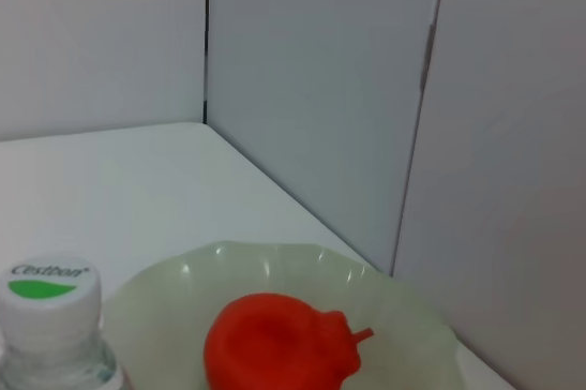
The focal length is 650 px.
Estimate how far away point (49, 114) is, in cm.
76.7
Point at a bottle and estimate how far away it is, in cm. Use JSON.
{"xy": [49, 341], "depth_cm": 20.2}
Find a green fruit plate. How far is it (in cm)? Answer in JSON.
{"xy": [404, 314], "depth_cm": 41.9}
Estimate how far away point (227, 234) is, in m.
0.592
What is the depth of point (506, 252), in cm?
42.5
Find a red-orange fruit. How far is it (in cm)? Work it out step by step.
Location: (281, 356)
Edges: (204, 358), (360, 358)
Span in pixels = 360 − 204 = 156 px
Real span ≈ 9.0 cm
Depth = focal length × real span ÷ span in pixels = 650 × 9.0 ÷ 156 = 37.5 cm
